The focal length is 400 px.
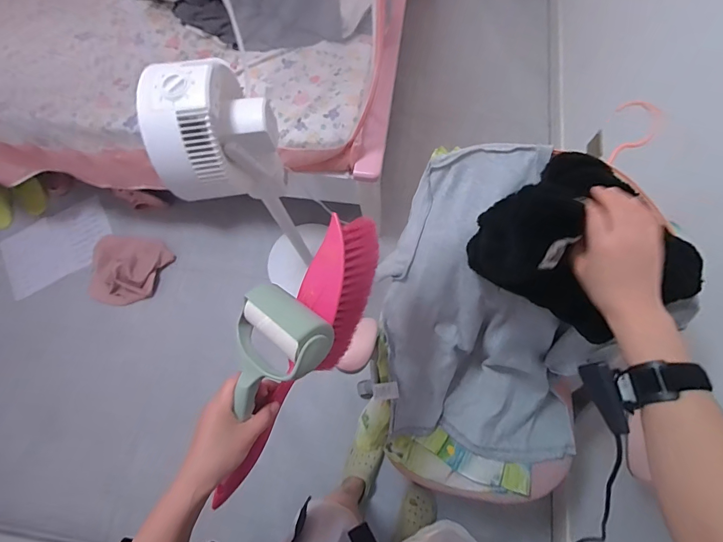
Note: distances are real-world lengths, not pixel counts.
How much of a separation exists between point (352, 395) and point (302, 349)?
96.9cm

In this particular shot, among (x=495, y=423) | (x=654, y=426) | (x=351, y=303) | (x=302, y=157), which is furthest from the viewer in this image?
(x=302, y=157)

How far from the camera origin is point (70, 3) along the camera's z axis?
1199 mm

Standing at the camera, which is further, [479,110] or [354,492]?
[479,110]

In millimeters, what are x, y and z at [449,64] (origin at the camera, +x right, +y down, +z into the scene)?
(402, -931, 1777)

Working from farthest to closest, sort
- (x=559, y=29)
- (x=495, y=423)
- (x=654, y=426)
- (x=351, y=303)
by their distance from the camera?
1. (x=559, y=29)
2. (x=495, y=423)
3. (x=351, y=303)
4. (x=654, y=426)

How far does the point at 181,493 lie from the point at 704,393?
1.618ft

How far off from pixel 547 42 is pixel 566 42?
142mm

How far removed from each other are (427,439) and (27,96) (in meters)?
1.377

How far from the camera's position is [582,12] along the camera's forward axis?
1.475 m

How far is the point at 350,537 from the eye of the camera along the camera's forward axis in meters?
0.589

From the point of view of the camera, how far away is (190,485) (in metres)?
0.408

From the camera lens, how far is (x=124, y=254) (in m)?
1.543

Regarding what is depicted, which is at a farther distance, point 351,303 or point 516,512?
point 516,512

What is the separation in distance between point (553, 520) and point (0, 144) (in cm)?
193.3

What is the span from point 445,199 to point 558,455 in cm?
59.3

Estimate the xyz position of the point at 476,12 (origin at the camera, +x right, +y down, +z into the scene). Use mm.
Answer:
(531, -1182, 1788)

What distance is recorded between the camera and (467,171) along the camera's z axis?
0.536 m

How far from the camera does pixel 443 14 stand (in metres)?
1.789

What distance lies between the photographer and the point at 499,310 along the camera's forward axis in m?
0.613

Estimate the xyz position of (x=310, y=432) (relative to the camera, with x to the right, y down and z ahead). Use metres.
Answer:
(-0.162, 0.523, 1.310)

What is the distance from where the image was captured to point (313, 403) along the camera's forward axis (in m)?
1.326

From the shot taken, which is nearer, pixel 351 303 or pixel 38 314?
pixel 351 303
